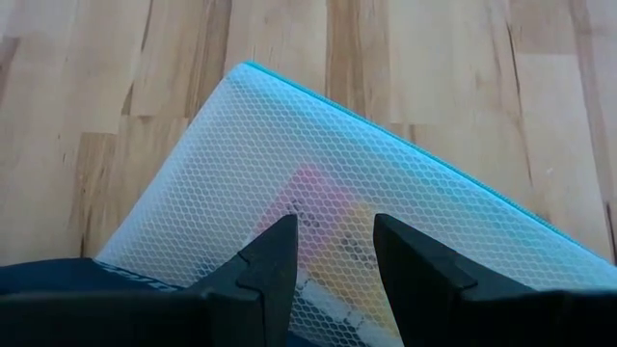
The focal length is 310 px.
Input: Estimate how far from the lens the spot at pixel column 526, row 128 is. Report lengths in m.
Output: 0.207 metres
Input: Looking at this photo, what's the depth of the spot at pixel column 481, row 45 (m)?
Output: 0.220 metres
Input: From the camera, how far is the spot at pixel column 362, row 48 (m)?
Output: 0.217 metres
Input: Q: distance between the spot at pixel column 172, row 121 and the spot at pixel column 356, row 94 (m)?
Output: 0.122 metres
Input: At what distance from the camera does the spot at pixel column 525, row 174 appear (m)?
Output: 0.199 metres
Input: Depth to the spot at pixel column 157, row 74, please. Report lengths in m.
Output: 0.209 metres
